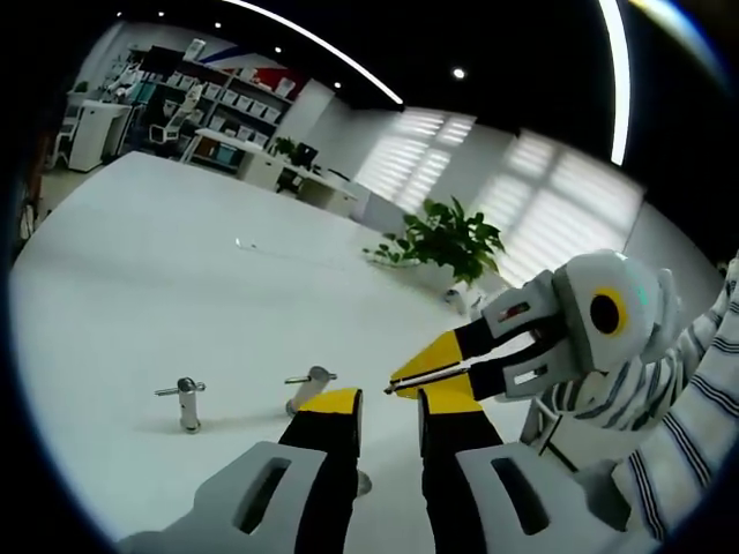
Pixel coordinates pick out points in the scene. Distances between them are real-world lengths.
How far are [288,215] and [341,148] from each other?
15.117 ft

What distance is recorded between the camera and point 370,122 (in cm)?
415.2

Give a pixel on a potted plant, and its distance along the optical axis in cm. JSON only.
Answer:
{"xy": [445, 237], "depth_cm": 86.0}

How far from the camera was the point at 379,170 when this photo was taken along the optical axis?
372.7 cm

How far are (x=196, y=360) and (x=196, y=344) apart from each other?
0.86 inches

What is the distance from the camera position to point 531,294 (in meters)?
0.145

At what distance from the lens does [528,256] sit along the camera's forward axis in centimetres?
217.2

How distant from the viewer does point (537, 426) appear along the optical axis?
0.925 m

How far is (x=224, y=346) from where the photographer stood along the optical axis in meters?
0.220

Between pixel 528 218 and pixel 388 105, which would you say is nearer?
pixel 528 218

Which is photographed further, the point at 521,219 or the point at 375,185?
the point at 375,185

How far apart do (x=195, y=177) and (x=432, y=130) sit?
3517 mm

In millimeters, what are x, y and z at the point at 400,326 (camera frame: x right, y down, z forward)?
(30, 94, 522)

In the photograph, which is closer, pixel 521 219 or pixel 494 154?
pixel 521 219

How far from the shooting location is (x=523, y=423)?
412 mm

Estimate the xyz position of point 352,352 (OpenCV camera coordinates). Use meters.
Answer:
(-0.050, 0.105, 0.353)

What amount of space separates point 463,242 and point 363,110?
5186 millimetres

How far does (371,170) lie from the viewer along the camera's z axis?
3.842 metres
